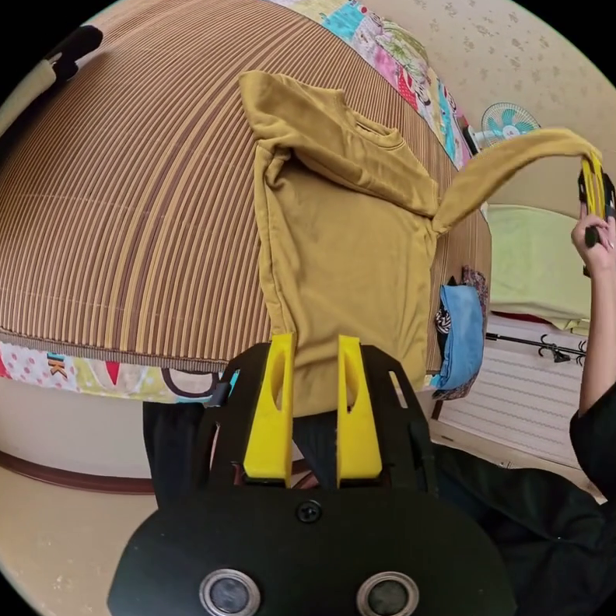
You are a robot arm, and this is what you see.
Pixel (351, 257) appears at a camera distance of 40.9 centimeters.
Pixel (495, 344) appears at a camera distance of 198.2 centimeters.
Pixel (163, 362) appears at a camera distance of 25.1 centimeters.
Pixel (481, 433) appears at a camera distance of 193.4 centimeters.
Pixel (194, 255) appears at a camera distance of 27.4 centimeters.
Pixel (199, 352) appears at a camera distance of 27.7 centimeters.
